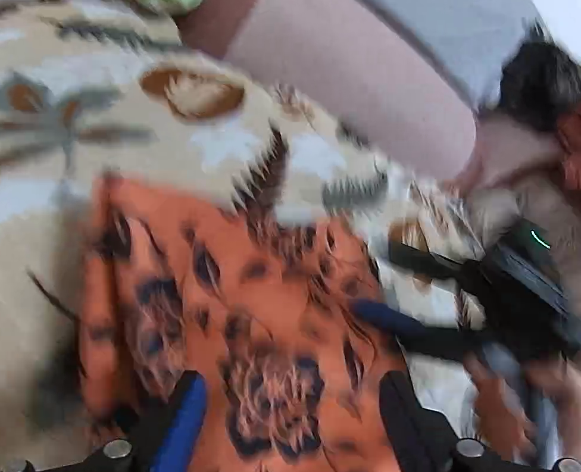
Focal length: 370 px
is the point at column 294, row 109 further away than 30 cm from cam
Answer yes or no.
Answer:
yes
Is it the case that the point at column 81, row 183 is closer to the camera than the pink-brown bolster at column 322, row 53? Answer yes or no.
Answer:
yes
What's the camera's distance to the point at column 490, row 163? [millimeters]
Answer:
946 mm
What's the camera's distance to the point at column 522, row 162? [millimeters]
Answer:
896 mm
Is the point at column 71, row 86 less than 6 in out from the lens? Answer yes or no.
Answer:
no
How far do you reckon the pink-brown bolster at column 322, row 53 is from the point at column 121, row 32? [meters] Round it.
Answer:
0.35 m
